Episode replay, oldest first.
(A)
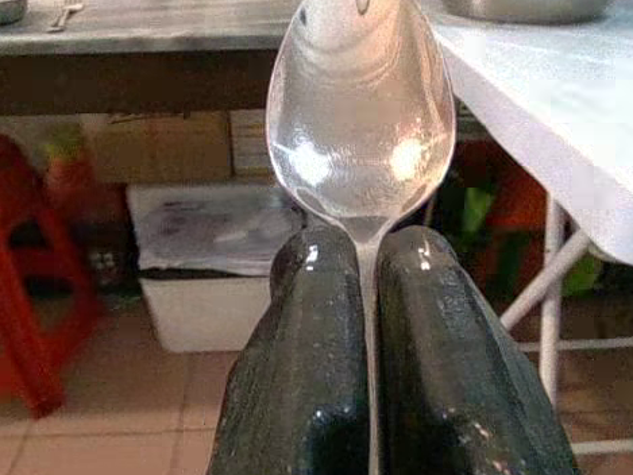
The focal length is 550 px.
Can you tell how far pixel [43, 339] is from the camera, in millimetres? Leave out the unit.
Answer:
1030
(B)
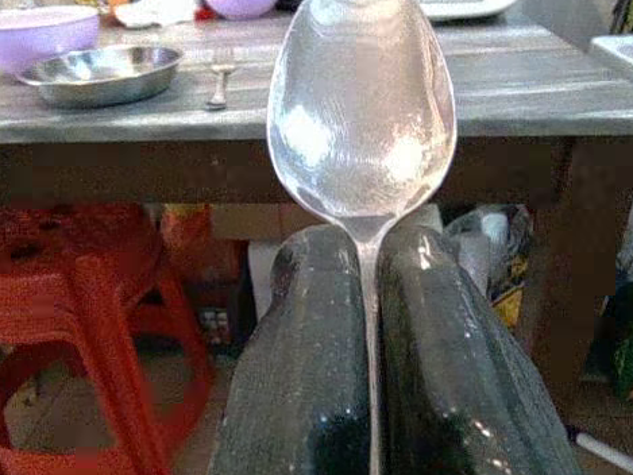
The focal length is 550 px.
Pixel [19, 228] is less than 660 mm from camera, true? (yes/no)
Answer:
no
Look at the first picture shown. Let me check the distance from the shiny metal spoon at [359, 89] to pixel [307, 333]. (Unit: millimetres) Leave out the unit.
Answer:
69
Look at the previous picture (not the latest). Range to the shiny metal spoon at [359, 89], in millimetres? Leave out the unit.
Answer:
119
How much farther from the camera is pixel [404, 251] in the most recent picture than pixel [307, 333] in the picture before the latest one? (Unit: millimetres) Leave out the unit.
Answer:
21
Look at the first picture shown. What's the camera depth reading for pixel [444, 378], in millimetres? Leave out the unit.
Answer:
61
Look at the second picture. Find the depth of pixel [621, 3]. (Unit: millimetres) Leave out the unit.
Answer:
956
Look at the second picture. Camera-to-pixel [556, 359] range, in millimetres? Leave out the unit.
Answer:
613
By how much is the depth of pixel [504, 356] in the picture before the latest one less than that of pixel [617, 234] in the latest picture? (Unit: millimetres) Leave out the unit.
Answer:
455
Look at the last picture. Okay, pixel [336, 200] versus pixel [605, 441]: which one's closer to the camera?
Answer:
pixel [336, 200]
